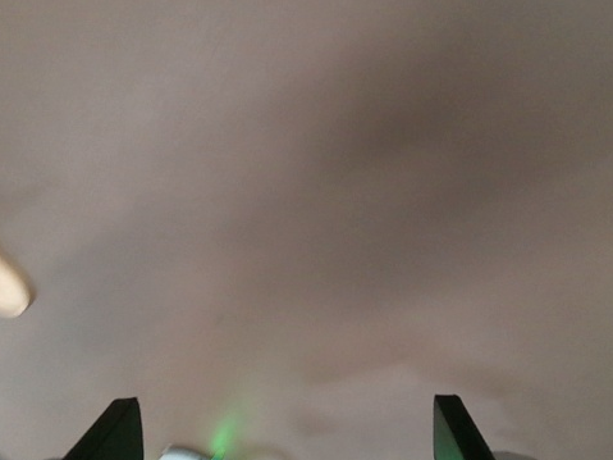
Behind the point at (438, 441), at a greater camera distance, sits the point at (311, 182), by 42.2 cm.
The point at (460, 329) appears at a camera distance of 62.9 cm.
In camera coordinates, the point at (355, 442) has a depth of 84.9 cm.
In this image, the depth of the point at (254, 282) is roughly 68.9 cm.
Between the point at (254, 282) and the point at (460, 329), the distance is 28.1 cm.
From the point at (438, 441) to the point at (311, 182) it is 43.8 cm.
